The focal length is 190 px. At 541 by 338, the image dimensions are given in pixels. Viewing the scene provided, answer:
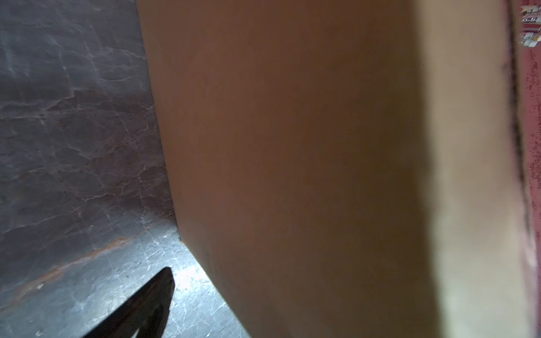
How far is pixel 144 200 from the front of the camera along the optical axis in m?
0.141

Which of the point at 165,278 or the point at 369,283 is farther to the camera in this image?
the point at 165,278

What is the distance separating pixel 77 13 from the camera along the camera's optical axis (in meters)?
0.122

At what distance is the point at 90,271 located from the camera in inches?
4.82

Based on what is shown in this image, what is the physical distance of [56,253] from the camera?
0.374 feet

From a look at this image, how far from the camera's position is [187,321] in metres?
0.155

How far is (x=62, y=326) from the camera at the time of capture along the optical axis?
0.115 meters

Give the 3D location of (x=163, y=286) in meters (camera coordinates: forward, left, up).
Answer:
(0.086, 0.047, -0.050)

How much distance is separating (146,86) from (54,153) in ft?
0.223

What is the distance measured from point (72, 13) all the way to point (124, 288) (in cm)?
17.2

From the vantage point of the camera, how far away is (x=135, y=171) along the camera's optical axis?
13.8cm

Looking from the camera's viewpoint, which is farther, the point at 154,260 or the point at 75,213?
the point at 154,260

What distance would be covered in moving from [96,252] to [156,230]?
0.035m

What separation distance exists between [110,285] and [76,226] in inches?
1.70

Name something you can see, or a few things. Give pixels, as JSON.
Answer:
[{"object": "box wall", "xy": [293, 175]}]

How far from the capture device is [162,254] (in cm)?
14.6

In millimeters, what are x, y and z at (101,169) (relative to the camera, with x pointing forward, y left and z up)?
(127, 111, -1)

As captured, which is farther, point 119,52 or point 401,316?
point 119,52
